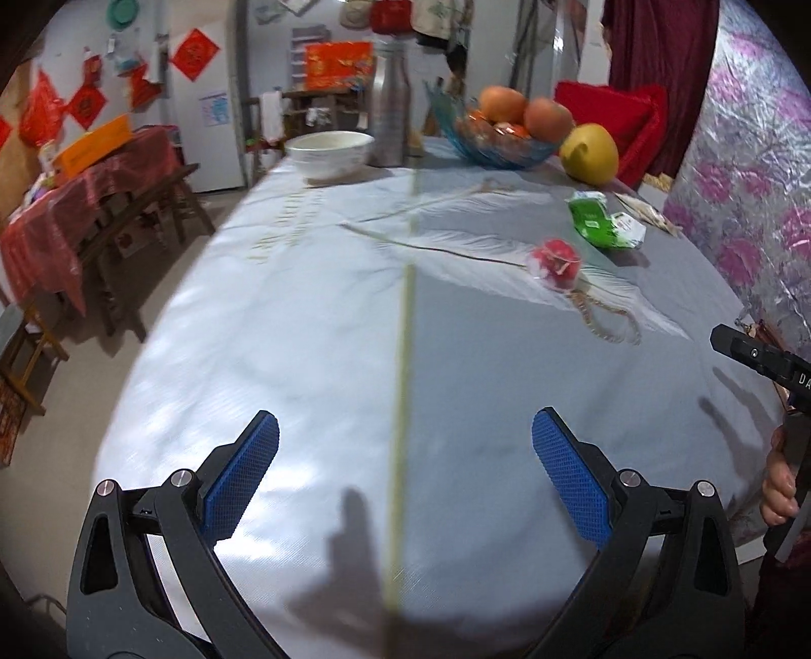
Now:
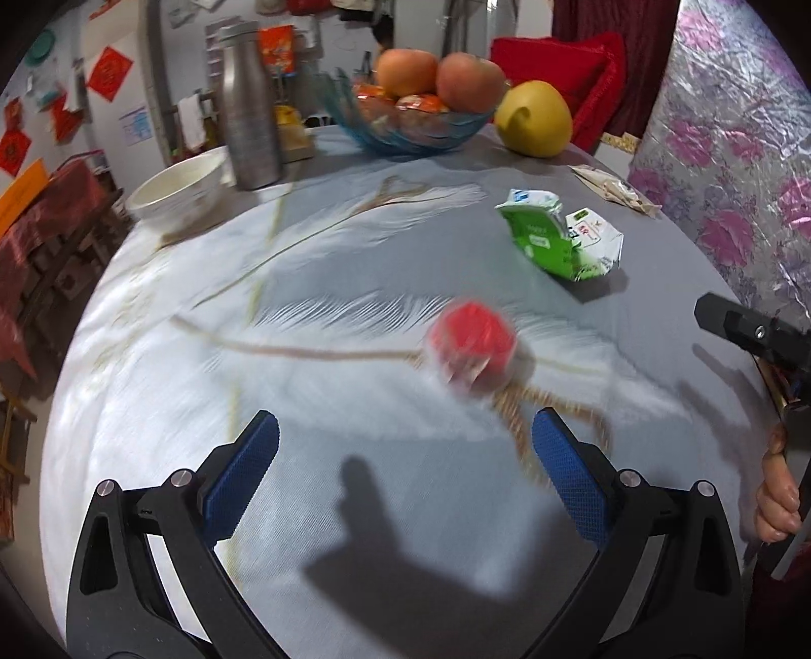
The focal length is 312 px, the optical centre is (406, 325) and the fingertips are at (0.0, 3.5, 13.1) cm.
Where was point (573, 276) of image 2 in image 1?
[612, 244]
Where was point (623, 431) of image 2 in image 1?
[647, 332]
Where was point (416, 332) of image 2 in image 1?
[521, 256]
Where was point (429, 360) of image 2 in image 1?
[531, 270]
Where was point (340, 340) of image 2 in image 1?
[476, 252]
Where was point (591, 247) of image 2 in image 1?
[624, 233]
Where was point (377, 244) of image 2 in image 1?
[490, 212]
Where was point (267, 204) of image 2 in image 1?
[402, 177]
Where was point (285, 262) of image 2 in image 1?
[429, 210]
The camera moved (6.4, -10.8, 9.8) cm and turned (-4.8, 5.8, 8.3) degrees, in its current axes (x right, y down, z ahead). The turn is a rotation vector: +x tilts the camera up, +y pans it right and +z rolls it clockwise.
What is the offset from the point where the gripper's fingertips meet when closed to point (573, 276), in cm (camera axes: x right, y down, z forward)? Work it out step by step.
Match in image 1: (612, 244)
Lens distortion: too large to triangulate
Estimated depth ≈ 20.0 cm
Right of the camera ≈ 12.0 cm
Down from the camera ≈ -3.5 cm
Offset = (right, down, depth) - fingertips = (12.0, -3.5, 20.0) - (0.0, 3.5, 13.1) = (12.0, -7.0, 6.9) cm
Would closing now pinch that exact spot? no
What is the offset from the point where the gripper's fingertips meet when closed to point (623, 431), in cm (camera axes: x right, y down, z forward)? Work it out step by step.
Match in image 1: (647, 332)
Lens distortion: too large to triangulate
Estimated depth ≈ 14.8 cm
Right of the camera ≈ 13.2 cm
Down from the camera ≈ 6.4 cm
Offset = (right, down, depth) - fingertips = (13.2, 6.4, 14.8) - (0.0, 3.5, 13.1) = (13.2, 2.9, 1.7) cm
Would closing now pinch that exact spot? no
